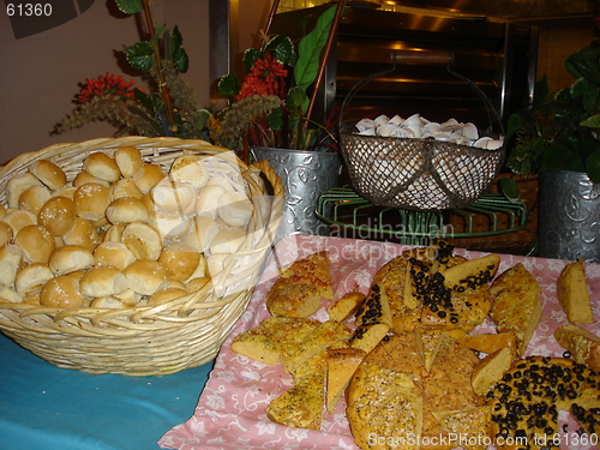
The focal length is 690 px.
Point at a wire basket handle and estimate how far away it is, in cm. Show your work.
Location: (425, 60)
Edge pixels: (354, 84), (480, 88)
Apparent size = √((480 - 354)² + (88 - 84)²) = 126 px
Real size ≈ 23.0 cm
Distance = focal length × real size / apparent size = 690 × 23.0 / 126 = 126.0 cm
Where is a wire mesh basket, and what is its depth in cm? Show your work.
Location: (418, 166)
Edge pixels: (342, 154), (496, 175)
Apparent size = √((496 - 342)² + (175 - 154)²) = 155 px
Real size ≈ 24.0 cm
Distance = focal length × real size / apparent size = 690 × 24.0 / 155 = 106.8 cm
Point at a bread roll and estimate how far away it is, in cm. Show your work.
Location: (103, 282)
Edge pixels: (79, 283), (126, 280)
Apparent size = √((126 - 79)² + (283 - 280)²) = 47 px
Real size ≈ 6.4 cm
Distance = focal length × real size / apparent size = 690 × 6.4 / 47 = 94.0 cm
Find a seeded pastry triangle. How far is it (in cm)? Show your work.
Location: (301, 287)
Edge pixels: (273, 315), (328, 262)
Apparent size = √((328 - 273)² + (315 - 262)²) = 76 px
Real size ≈ 12.4 cm
Distance = focal length × real size / apparent size = 690 × 12.4 / 76 = 112.6 cm
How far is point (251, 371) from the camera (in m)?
0.996
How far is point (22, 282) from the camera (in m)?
0.976
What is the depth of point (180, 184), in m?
1.059
